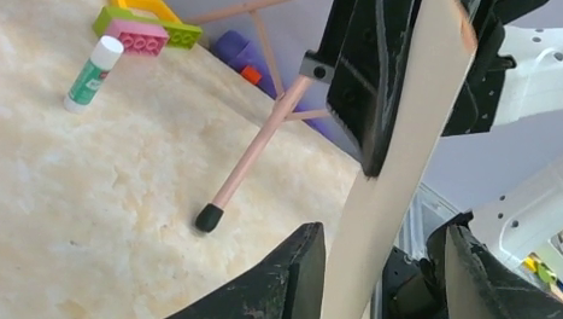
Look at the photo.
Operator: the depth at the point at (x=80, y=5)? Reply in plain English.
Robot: Estimated at 64.3 centimetres.
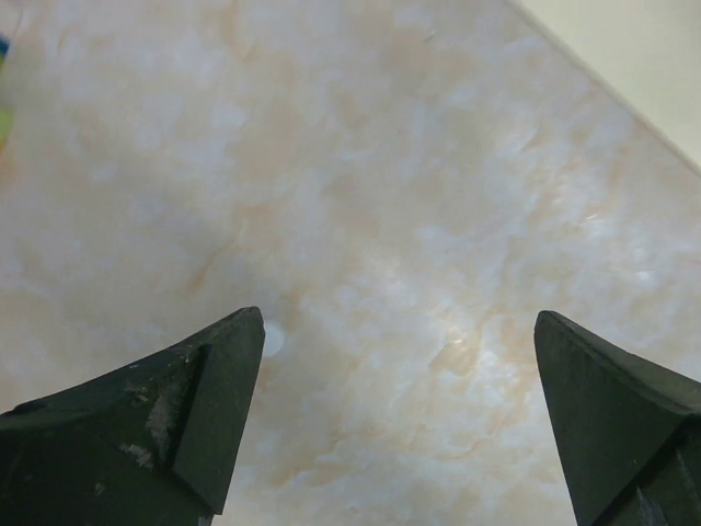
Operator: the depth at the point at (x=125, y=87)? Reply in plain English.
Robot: Estimated at 29.7 centimetres.
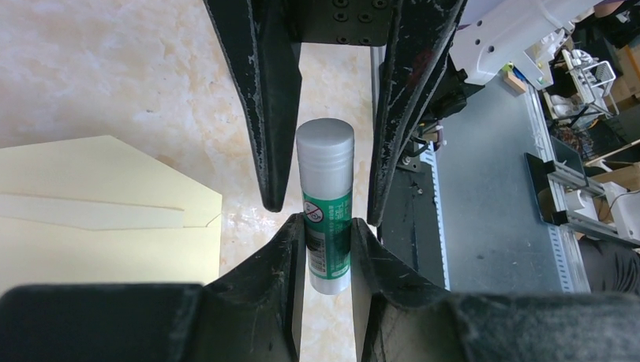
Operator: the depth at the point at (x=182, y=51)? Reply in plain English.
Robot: Estimated at 40.1 centimetres.
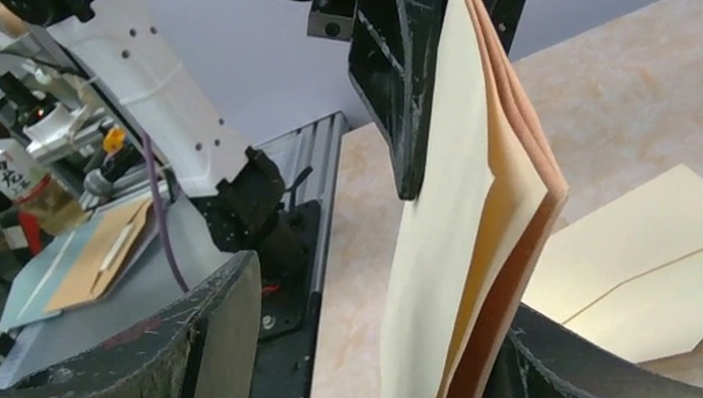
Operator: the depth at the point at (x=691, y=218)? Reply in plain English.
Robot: Estimated at 45.5 centimetres.
